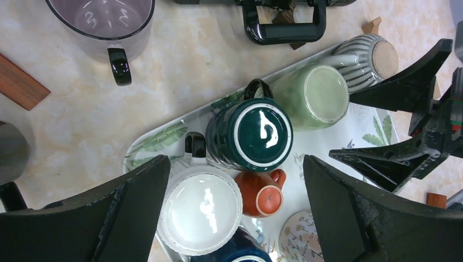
1. On a slide of this picture viewed from its reverse side, which way from the wood block at <21, 88> is the small orange mug at <259, 185>, right or left?
Left.
2. Which piece, left or right, would the wood block at <21, 88> land in if the picture were sliced top to bottom at a point between the teal mug at <249, 128> and the wood block at <21, 88>?
Left.
3. After exchanging the two side halves of this picture, would the right half contain the light green mug at <310, 94>?
No.
4. When packing items in order from the camera's right side to its left side, would the gripper be packed after the light green mug at <310, 94>?
Yes.
5. If this photo were flipped upside down, would the small orange mug at <259, 185> appear below the teal mug at <249, 128>?
No.
